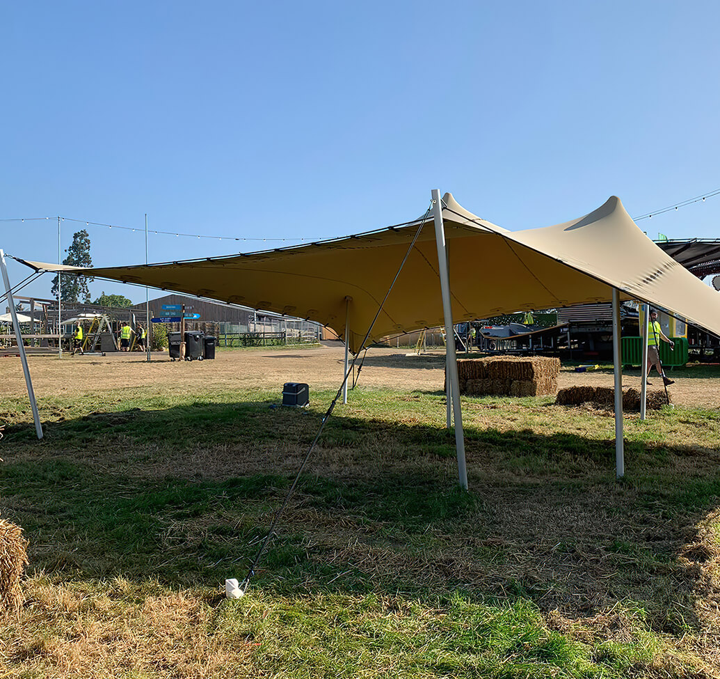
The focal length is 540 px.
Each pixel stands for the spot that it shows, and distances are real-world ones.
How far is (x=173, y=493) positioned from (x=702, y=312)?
4.26 m

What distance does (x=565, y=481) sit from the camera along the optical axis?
457cm

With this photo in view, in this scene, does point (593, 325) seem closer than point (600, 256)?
No

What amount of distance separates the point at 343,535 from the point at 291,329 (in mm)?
39870

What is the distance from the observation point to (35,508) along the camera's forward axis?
3855mm

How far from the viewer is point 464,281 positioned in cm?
671

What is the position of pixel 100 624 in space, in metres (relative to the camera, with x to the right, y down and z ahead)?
(-1.13, 1.24, 2.37)

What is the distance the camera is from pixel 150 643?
7.37 feet

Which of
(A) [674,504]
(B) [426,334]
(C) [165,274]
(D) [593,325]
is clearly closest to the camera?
(A) [674,504]

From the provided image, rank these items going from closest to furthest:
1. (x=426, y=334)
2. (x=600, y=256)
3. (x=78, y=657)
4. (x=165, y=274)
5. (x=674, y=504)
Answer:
1. (x=78, y=657)
2. (x=674, y=504)
3. (x=600, y=256)
4. (x=165, y=274)
5. (x=426, y=334)

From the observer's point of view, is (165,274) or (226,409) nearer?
(165,274)

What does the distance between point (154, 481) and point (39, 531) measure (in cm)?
122

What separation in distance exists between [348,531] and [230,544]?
0.74m

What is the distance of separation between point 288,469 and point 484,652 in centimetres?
302

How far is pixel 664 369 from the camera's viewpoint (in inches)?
629

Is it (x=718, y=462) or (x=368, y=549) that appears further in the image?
(x=718, y=462)

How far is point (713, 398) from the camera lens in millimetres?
9438

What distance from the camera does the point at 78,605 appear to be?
2.51m

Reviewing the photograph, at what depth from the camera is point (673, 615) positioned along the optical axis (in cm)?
241

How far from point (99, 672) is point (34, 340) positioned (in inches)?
1293

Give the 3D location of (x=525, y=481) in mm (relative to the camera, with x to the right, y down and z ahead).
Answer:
(1402, 1202, 4590)

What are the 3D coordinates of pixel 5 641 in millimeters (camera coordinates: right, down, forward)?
(-1477, 1254, 2256)

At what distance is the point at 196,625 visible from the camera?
2.38 m
